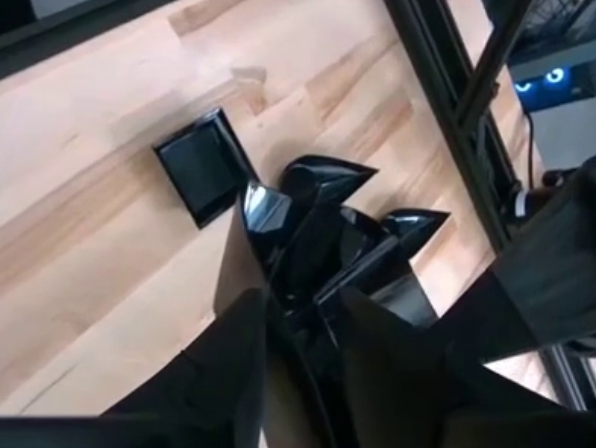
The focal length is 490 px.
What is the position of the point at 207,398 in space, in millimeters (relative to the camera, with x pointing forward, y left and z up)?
(60, 11, -22)

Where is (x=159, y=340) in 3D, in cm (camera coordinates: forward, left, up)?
(30.7, 8.8, -7.4)

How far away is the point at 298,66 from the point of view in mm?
404

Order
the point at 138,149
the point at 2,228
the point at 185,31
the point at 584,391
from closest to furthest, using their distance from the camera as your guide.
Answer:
the point at 2,228, the point at 138,149, the point at 185,31, the point at 584,391

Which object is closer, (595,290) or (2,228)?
(595,290)

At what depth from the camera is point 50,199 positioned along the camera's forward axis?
0.885 ft

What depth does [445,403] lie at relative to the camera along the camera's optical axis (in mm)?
62

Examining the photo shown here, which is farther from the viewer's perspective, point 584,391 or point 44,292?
point 584,391

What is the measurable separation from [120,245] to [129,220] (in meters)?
0.02

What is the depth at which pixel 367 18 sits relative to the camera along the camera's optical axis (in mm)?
468

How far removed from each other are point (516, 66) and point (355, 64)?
1316 mm

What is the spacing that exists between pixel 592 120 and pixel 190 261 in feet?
11.00

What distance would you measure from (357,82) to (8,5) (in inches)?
11.18

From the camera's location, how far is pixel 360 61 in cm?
45.7

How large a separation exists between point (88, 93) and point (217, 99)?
0.303ft

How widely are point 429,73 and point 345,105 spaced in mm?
123

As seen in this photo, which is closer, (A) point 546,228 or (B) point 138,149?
(A) point 546,228

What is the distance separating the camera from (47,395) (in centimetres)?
26.0

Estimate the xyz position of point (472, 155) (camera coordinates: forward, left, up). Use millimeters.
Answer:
(539, -184, 72)

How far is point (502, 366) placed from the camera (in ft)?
1.90

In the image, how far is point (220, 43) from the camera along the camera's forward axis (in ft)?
1.17

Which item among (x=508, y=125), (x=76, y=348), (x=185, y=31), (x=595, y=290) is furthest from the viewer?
(x=508, y=125)

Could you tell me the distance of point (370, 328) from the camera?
85 millimetres
